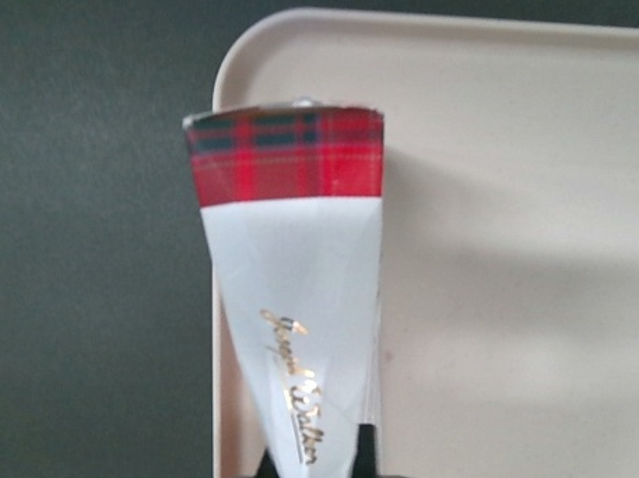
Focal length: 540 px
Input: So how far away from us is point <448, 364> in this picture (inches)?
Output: Roughly 8.2 in from the viewpoint.
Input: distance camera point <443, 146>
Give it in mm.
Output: Around 202 mm.
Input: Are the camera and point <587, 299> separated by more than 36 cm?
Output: no
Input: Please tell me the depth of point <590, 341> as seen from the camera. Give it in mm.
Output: Somewhere near 206 mm.
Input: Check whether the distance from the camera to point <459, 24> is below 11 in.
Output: yes
